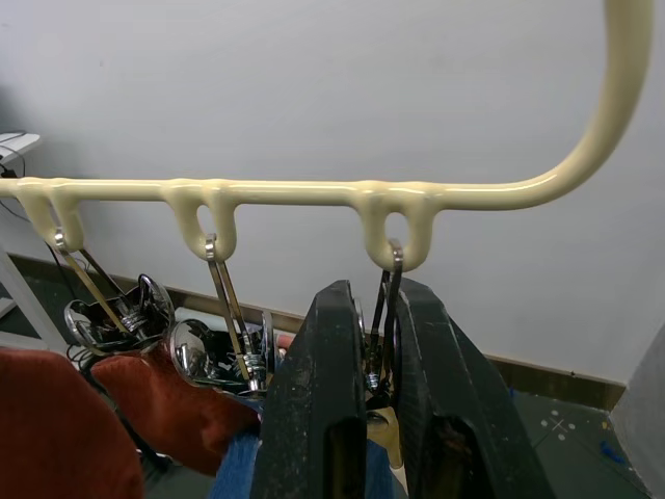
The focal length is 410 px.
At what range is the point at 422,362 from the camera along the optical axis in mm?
68

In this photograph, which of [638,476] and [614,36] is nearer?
[614,36]

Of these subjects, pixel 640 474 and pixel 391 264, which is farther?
pixel 640 474

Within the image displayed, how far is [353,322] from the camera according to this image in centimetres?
7.7

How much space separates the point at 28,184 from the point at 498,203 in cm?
12.4

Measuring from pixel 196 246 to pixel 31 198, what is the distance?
5.0 centimetres

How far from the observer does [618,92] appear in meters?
0.08

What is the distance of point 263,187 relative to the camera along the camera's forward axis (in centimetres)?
10.1

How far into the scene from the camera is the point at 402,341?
0.08m

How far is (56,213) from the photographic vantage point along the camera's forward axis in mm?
114

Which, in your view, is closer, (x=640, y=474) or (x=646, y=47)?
(x=646, y=47)

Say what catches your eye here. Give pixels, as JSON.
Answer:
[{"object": "end clip", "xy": [383, 313]}]

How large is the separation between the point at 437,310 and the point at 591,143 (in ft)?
0.16

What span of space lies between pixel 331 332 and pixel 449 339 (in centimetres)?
2.1

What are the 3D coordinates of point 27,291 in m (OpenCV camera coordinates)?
(-0.755, 0.119, 0.997)

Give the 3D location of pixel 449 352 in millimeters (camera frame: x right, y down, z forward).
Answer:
(20, 19, 70)

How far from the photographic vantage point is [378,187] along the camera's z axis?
93 millimetres

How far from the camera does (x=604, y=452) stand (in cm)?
88.9
